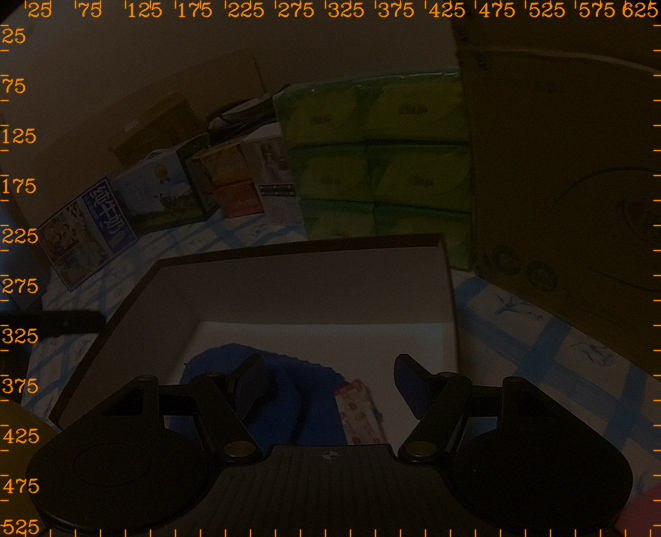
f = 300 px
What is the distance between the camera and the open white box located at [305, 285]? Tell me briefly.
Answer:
0.322 metres from the camera.
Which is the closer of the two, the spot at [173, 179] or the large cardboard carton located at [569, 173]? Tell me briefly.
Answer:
Closer: the large cardboard carton located at [569, 173]
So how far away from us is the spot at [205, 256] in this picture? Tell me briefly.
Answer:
0.331 metres or so.
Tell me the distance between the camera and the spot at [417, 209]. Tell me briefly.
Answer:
About 0.366 metres.
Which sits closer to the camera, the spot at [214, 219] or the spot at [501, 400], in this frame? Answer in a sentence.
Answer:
The spot at [501, 400] sits closer.
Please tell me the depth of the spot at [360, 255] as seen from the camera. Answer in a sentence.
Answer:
The camera is 0.281 metres from the spot at [360, 255].
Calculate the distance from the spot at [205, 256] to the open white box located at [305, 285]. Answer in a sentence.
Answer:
It comes to 0.120 metres.
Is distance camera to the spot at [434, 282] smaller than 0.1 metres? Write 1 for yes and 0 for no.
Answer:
0
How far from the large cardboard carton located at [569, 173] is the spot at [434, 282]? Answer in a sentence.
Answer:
The distance is about 0.165 metres.
